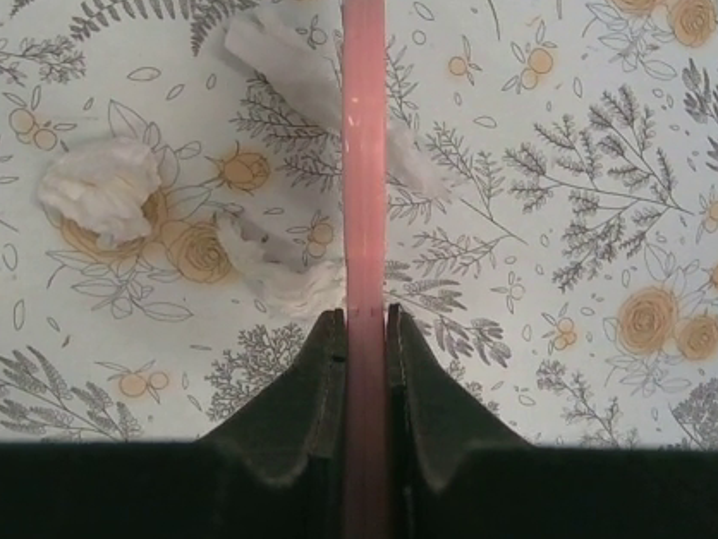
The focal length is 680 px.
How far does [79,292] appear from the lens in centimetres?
28.4

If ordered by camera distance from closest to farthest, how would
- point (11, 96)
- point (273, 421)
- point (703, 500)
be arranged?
point (703, 500) → point (273, 421) → point (11, 96)

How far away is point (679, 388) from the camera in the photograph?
38.9 centimetres

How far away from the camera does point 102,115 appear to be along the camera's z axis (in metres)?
0.268

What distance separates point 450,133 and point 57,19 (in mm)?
170

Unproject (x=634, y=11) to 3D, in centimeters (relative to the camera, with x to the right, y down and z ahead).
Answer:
(13.4, -12.5, 31.7)

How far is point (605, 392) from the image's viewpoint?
374 millimetres

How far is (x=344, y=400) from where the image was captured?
0.097m

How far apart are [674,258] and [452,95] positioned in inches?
6.29

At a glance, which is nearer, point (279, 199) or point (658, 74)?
point (279, 199)

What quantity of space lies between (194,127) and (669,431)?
317 millimetres

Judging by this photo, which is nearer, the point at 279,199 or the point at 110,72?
the point at 110,72

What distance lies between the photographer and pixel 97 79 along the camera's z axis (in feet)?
0.865

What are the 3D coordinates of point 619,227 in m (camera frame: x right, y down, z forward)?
(0.136, -0.022, 0.348)

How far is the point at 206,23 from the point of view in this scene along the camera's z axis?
268 millimetres

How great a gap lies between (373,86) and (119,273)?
18.0 centimetres

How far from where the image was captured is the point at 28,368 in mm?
287

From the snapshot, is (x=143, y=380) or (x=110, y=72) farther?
(x=143, y=380)

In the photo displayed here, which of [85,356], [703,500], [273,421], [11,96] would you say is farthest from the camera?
[85,356]

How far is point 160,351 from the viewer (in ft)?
0.985

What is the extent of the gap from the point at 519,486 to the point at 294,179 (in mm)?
270

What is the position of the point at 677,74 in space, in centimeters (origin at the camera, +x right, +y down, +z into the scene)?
(16.2, -9.9, 33.2)

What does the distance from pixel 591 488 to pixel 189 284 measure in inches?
10.88
